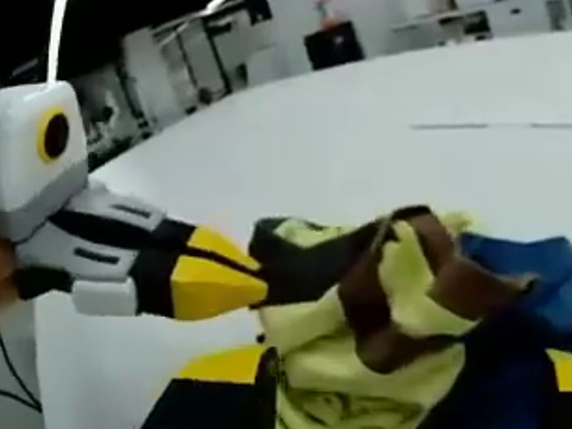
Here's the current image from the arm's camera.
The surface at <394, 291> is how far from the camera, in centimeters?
13.8 centimeters
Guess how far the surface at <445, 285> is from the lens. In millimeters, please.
124 millimeters
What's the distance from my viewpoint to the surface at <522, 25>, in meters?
1.785 meters
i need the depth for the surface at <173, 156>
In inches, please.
41.9 inches
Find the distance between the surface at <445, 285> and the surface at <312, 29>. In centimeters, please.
326.5 centimeters
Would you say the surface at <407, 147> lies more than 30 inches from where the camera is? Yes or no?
no
